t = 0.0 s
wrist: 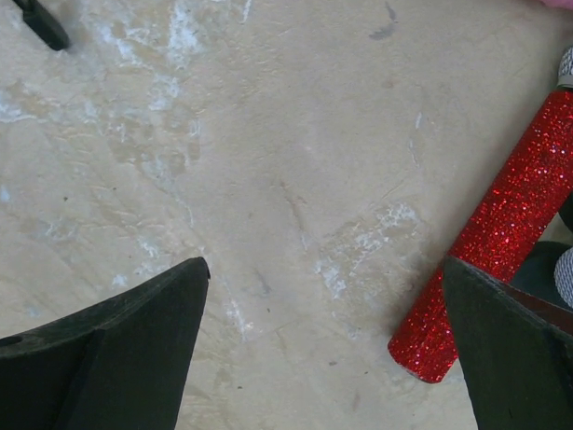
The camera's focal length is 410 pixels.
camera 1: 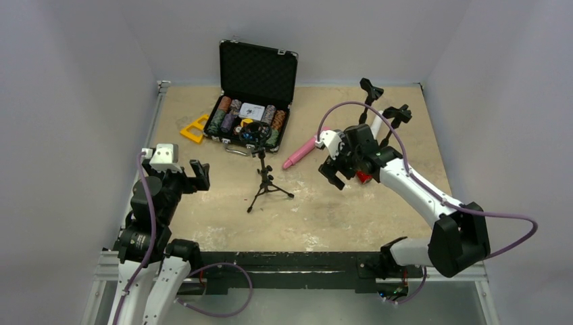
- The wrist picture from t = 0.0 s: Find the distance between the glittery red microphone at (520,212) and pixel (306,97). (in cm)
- 13.6 cm
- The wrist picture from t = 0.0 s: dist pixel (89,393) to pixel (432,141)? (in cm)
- 21.6 cm
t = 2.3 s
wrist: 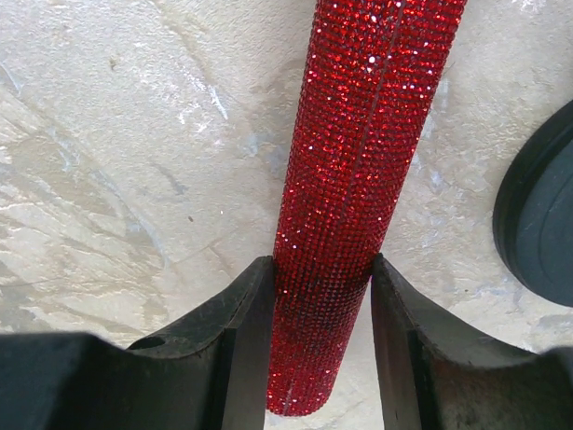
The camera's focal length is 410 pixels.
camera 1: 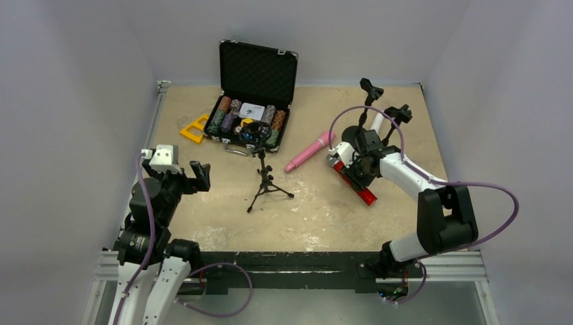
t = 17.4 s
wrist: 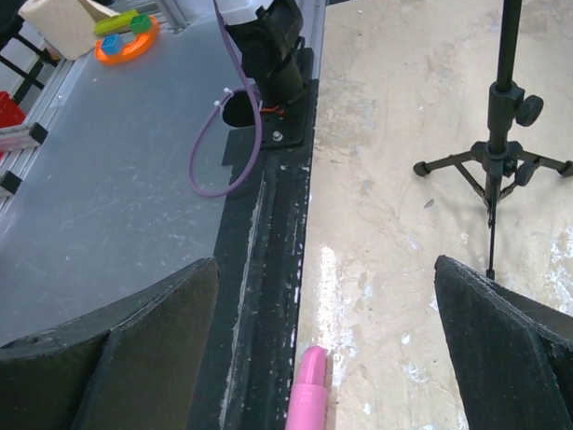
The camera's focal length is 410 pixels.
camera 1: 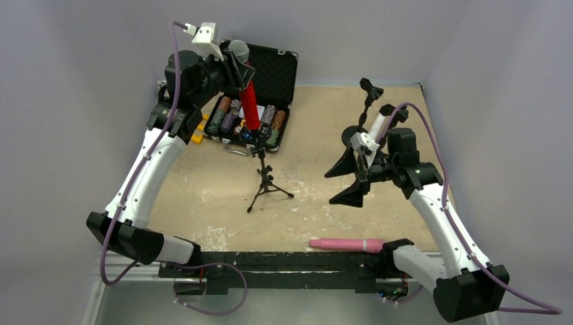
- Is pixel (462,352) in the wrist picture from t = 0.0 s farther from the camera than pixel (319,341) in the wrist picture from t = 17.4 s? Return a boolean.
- False
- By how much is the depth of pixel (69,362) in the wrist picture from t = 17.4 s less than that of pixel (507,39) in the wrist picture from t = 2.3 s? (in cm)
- 6.3 cm
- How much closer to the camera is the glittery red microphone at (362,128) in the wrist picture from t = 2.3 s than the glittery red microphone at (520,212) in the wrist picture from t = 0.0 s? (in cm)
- 10.5 cm
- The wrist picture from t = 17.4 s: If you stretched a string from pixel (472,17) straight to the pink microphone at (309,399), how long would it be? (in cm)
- 55.7 cm
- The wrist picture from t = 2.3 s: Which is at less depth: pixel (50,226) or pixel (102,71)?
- Pixel (102,71)
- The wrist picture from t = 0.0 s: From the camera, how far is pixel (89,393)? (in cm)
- 7.9 cm
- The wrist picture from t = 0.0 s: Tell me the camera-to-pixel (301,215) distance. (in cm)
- 24.5 cm
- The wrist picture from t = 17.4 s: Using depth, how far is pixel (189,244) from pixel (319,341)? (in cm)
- 21.1 cm
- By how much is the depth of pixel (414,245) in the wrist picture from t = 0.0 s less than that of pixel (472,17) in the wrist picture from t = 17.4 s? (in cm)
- 31.1 cm
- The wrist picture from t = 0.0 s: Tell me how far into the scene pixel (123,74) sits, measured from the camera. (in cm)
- 22.3 cm
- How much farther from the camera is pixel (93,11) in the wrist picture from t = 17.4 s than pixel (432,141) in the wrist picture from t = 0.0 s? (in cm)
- 64.8 cm
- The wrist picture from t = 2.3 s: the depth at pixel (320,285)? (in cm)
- 13.4 cm
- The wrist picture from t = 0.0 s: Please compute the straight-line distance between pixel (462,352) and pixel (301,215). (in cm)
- 13.8 cm
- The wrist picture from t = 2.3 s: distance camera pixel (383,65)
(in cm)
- 9.9 cm
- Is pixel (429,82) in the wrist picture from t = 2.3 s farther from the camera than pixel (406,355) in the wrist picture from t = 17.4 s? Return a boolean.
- False
